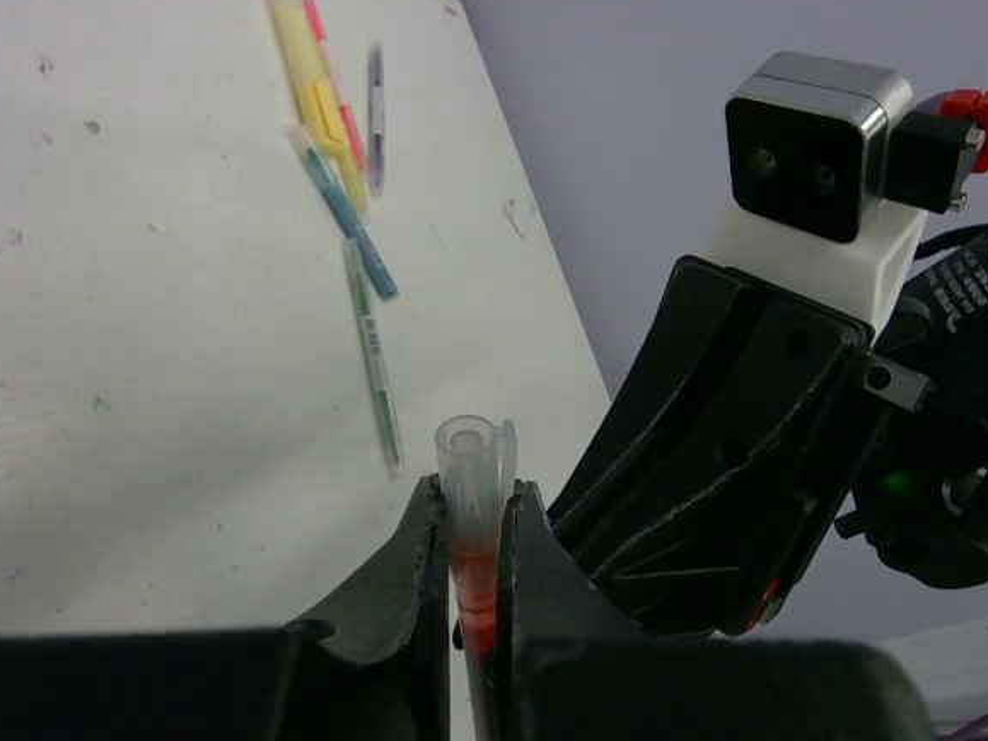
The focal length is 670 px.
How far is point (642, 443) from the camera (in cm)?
17.8
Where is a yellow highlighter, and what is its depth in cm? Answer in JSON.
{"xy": [313, 91], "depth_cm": 42.1}
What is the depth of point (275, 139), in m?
0.393
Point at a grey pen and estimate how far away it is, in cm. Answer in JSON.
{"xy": [374, 50], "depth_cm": 52.8}
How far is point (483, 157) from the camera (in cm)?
67.0
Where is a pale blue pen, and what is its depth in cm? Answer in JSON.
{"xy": [313, 159], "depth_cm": 41.1}
